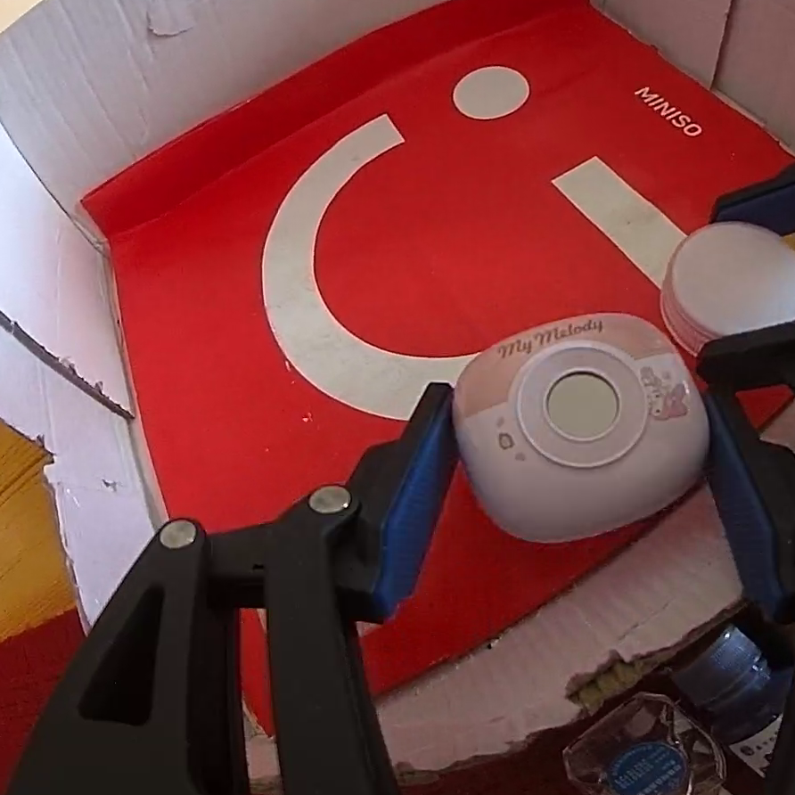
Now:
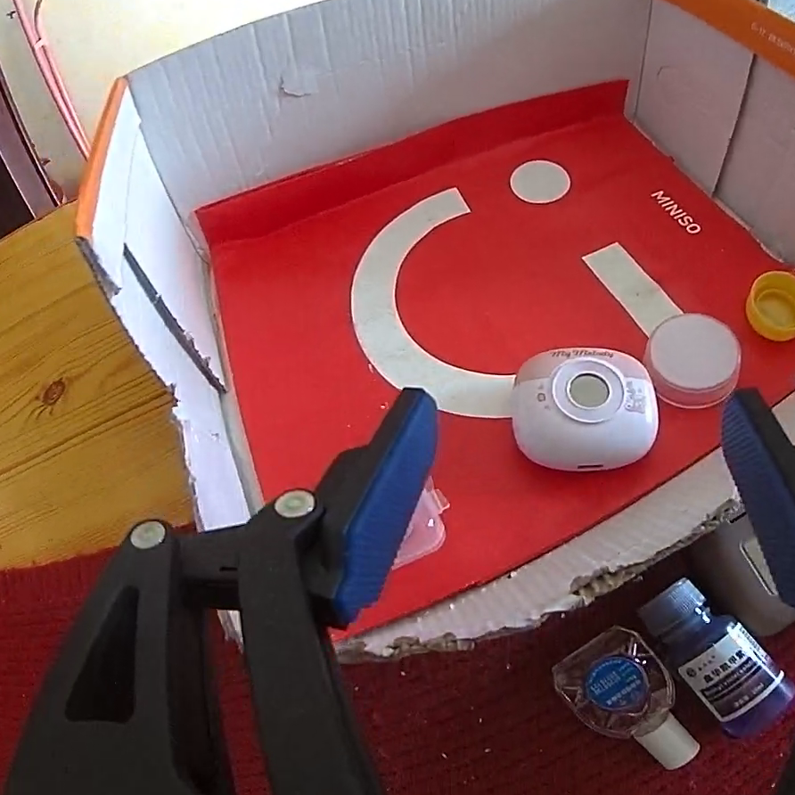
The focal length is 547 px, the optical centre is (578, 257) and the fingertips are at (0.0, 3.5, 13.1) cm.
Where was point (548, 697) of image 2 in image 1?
[561, 786]
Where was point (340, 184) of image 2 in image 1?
[243, 132]
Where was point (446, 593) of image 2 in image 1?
[410, 672]
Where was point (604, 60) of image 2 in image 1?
out of view
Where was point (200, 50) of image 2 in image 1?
[47, 7]
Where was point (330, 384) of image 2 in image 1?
[243, 393]
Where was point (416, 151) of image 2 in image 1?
[331, 76]
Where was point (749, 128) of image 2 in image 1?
out of view
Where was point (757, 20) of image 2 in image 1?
out of view
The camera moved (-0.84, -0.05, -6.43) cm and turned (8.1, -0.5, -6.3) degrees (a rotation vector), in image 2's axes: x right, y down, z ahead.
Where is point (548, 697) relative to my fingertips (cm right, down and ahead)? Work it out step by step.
Match in image 1: (561, 786)
Lens distortion: too large to triangulate
Depth ≈ 13.6 cm
Right of the camera ≈ -1.0 cm
Down from the camera ≈ 14.4 cm
From the fingertips = (right, down, depth) - fingertips = (-1.0, 14.4, 13.6) - (0.0, 3.5, 13.1) = (-1.0, 10.9, 0.5) cm
Between the fingers? no
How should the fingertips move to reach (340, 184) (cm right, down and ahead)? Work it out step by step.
Match in image 1: (243, 132)
Lens distortion: too large to triangulate
Depth ≈ 26.3 cm
Right of the camera ≈ -12.3 cm
Down from the camera ≈ -3.8 cm
From the fingertips = (right, down, depth) - fingertips = (-12.3, -3.8, 26.3) - (0.0, 3.5, 13.1) = (-12.3, -7.3, 13.2) cm
Between the fingers? no
